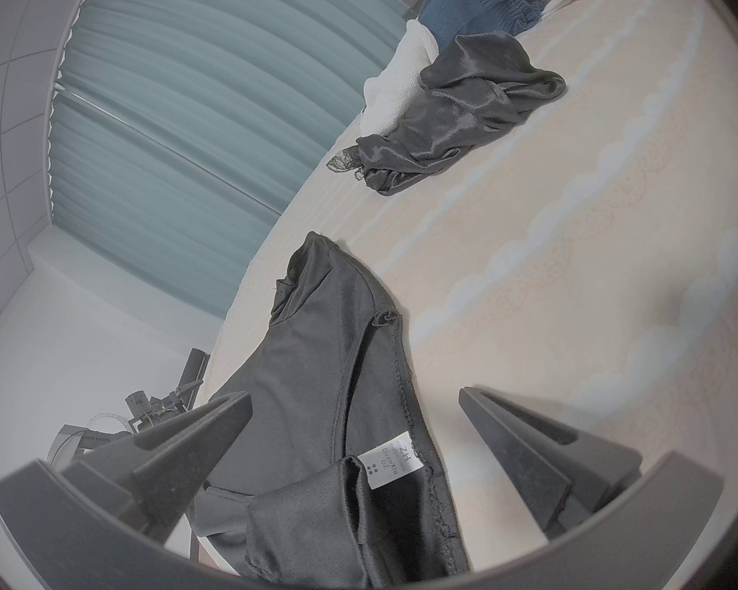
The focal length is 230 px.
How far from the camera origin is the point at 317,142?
48.83 inches

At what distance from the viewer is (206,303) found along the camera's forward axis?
219.5 centimetres

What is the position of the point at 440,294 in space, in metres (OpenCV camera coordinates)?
(0.044, 0.000, 0.139)

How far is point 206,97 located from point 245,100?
0.870ft

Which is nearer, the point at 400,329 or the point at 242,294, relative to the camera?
the point at 400,329

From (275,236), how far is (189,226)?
1220 millimetres

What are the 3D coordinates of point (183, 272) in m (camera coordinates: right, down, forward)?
(-1.841, -0.199, 1.841)

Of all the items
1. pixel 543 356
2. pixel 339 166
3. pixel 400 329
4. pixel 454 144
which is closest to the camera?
pixel 543 356

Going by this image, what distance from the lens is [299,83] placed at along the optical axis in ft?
3.190

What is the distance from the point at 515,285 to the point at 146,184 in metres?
2.264

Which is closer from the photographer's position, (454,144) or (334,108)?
(454,144)

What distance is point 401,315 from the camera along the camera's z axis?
0.151m

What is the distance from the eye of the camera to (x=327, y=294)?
0.820 ft

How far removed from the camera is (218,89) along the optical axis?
88.0 cm

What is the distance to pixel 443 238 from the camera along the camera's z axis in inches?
6.19

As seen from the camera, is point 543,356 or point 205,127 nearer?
point 543,356

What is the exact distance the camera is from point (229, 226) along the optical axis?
1.584m

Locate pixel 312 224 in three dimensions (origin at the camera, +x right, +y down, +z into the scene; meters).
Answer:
(-0.125, -0.157, 0.483)

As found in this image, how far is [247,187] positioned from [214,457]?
1.757 m

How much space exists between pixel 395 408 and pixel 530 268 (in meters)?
0.101

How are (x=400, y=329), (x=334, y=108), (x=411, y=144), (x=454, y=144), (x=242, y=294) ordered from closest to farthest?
(x=400, y=329) < (x=454, y=144) < (x=411, y=144) < (x=242, y=294) < (x=334, y=108)

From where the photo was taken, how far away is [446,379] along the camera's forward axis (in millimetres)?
112

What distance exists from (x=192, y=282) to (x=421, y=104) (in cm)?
257.3
